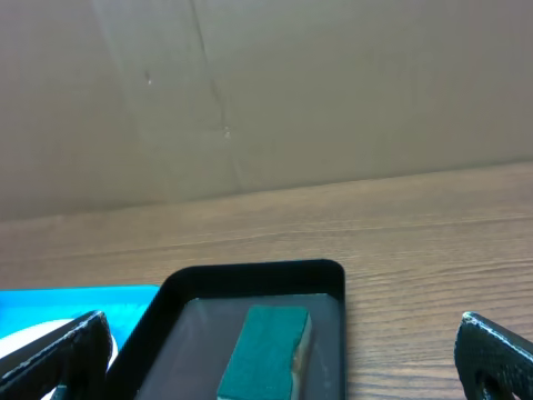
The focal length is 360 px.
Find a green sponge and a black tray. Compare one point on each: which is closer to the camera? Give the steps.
Green sponge: at (268, 362), depth: about 27.5 cm
Black tray: at (169, 366), depth: about 32.2 cm
Comparison: 27.5 < 32.2
Closer to the camera: green sponge
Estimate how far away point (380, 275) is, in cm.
38.7
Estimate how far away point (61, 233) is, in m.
0.635
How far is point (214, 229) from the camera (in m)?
0.549
